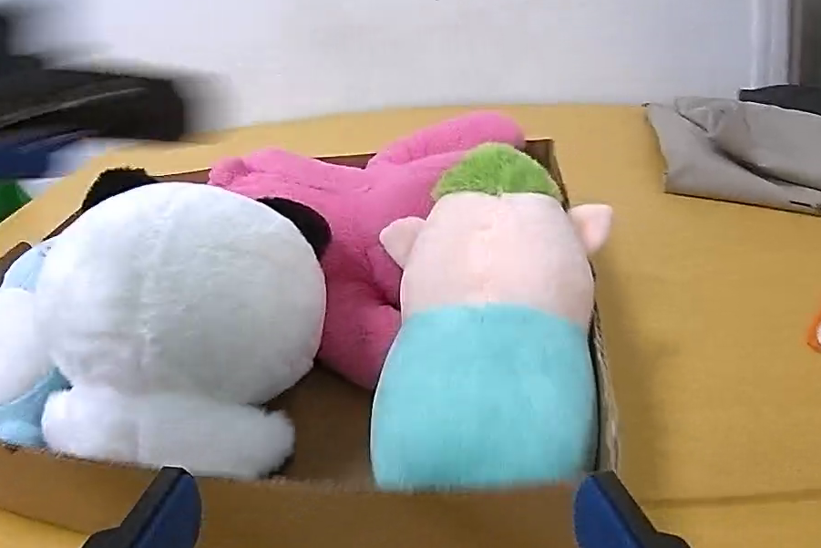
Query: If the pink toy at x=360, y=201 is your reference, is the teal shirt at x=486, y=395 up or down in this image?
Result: down
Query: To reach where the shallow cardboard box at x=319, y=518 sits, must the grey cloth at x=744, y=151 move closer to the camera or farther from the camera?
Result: closer
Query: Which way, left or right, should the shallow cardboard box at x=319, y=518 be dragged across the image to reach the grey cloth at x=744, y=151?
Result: right
